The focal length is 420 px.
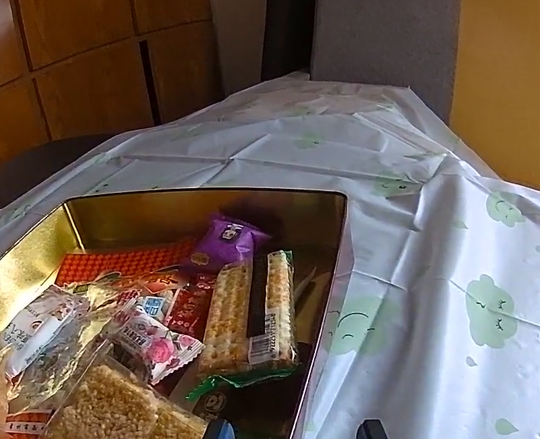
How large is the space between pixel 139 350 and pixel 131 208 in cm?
18.8

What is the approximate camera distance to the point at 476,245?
1.019 ft

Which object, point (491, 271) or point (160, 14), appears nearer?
point (491, 271)

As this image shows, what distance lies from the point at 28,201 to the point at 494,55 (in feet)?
3.162

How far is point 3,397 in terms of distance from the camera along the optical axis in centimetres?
21.2

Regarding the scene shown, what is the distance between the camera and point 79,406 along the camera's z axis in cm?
18.2

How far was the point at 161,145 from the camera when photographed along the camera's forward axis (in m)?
0.629

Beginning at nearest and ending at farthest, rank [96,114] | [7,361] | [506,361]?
[506,361]
[7,361]
[96,114]

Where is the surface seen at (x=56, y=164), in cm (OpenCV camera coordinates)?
(-38.8, -11.9, 69.4)

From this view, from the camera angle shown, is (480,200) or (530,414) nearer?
(530,414)

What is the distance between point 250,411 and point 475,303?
0.571 ft

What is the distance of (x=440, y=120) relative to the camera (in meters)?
0.868

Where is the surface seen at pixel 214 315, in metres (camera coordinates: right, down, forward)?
(-0.031, 0.053, 0.225)

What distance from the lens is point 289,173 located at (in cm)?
47.3

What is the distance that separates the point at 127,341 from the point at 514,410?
0.750ft

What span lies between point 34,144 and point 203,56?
2.378 ft

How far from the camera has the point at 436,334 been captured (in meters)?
0.233

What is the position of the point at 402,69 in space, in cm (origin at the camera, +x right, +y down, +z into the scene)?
(30.9, -38.1, 93.9)

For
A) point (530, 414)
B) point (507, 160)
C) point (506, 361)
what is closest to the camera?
point (530, 414)

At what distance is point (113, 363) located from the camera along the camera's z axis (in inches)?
7.83

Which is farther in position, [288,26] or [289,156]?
[288,26]

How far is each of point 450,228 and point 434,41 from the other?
74.9 cm

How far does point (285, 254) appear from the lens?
0.262 metres
